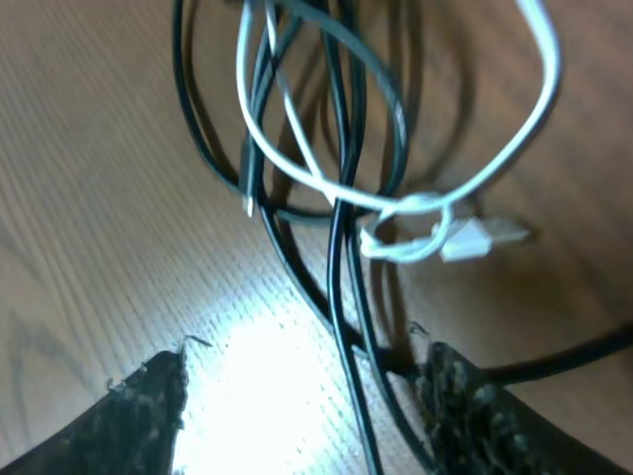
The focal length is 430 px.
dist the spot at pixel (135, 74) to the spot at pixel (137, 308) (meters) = 0.116
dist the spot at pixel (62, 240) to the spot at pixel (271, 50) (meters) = 0.151
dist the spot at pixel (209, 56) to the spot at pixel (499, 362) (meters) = 0.172
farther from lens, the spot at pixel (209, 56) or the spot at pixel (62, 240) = spot at pixel (62, 240)
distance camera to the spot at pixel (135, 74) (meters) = 0.207
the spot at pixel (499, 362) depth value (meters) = 0.147
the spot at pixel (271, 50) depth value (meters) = 0.168
